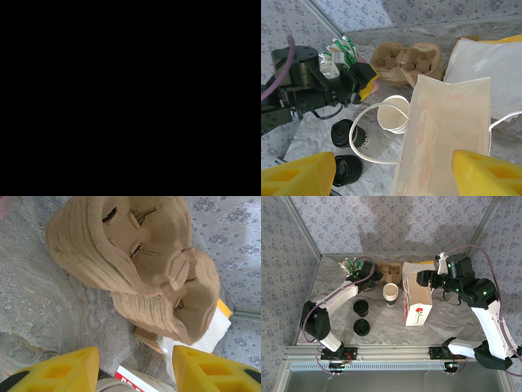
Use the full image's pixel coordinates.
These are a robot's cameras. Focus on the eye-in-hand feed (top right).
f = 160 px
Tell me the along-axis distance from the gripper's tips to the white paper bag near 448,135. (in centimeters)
Looks like 30.1cm.
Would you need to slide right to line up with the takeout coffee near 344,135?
no
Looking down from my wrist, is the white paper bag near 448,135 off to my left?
no
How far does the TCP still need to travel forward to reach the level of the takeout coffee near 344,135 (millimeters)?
310mm from the fingertips.
